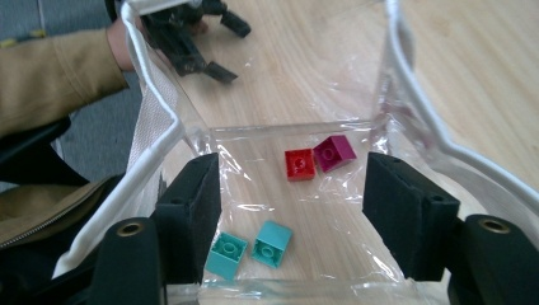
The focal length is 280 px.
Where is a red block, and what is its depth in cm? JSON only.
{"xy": [300, 159], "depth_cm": 31.5}
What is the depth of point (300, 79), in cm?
37.0
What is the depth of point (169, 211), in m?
0.068
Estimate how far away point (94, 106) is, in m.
1.142
